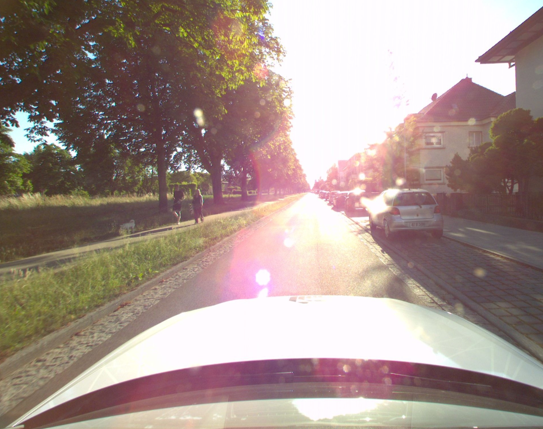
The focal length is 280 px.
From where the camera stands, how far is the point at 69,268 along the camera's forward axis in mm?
5782

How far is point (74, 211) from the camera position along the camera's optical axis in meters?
17.3

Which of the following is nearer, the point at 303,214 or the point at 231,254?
the point at 231,254

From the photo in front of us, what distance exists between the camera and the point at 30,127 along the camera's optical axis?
1178 cm

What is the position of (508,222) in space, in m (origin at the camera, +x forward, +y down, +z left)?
(8.28, 0.30, -7.95)

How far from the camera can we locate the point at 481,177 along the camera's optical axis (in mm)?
9165

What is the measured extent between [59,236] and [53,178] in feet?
120

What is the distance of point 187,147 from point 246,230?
50.4ft

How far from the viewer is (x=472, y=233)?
7.69 m

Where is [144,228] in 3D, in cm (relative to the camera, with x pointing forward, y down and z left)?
(1204, 49, 501)

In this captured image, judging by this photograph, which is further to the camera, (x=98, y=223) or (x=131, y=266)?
(x=98, y=223)

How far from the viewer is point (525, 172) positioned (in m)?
8.93

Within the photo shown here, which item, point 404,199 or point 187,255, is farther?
point 404,199

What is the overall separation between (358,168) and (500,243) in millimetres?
51235

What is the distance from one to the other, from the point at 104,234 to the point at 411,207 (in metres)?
9.78

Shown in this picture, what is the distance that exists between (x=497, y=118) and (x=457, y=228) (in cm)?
447

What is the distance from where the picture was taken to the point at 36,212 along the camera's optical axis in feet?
54.9

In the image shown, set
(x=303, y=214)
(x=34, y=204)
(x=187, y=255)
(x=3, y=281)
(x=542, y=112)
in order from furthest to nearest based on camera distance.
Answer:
1. (x=34, y=204)
2. (x=303, y=214)
3. (x=542, y=112)
4. (x=187, y=255)
5. (x=3, y=281)

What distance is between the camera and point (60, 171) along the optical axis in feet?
126

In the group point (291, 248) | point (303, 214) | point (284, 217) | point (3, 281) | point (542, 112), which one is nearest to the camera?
point (3, 281)

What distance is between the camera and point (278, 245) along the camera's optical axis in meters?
7.93

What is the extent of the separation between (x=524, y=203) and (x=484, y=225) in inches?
75.4

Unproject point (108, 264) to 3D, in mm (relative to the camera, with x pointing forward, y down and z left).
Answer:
(5558, 867, 2892)
